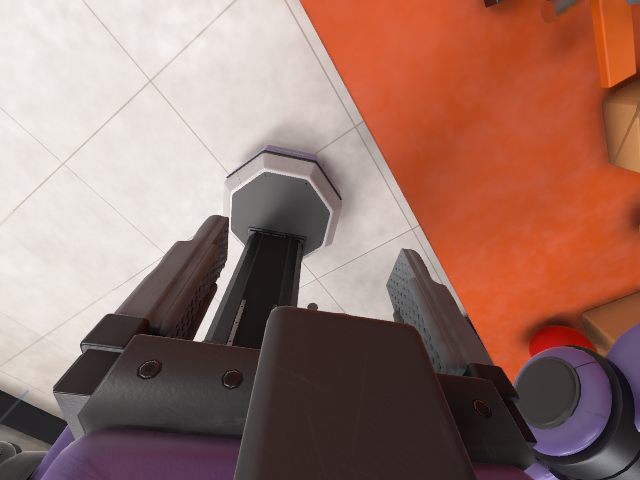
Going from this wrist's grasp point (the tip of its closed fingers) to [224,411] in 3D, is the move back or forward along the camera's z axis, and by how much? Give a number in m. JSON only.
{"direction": "back", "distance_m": 0.102}

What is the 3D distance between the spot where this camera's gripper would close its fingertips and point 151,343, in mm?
101

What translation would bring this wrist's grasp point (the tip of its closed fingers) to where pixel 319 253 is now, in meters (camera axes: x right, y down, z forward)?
(0.001, 0.067, 1.368)

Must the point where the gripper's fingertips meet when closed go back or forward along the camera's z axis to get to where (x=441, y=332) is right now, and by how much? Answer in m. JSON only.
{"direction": "back", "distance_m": 0.054}

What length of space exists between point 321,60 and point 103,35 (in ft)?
2.68

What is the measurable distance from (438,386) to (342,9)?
19.24 inches

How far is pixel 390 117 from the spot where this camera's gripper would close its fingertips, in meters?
0.39

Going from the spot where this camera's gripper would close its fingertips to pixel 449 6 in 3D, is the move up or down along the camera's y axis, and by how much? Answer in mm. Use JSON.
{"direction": "up", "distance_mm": 334}

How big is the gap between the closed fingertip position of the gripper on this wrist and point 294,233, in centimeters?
102.4

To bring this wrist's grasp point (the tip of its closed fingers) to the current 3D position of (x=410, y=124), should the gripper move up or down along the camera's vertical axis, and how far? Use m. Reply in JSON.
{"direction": "up", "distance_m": 0.202}

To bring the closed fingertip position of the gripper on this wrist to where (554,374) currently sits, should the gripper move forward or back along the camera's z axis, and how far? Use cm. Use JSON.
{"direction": "forward", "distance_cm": 5.7}

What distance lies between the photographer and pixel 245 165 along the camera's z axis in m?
1.10

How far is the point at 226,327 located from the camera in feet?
2.36

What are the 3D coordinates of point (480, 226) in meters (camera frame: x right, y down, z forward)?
(0.326, -0.027, 0.564)

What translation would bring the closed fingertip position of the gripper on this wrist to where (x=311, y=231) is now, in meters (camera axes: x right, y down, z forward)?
(-0.032, -0.044, 1.014)

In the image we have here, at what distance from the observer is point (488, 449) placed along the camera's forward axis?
6.1 cm

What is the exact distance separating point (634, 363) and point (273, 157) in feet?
3.42

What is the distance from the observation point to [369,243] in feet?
4.90

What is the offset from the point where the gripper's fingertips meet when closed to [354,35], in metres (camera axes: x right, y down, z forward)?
(0.054, -0.306, 0.246)

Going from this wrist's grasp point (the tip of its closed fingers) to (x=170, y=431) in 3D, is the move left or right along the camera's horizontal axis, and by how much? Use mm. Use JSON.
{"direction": "left", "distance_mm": 25}
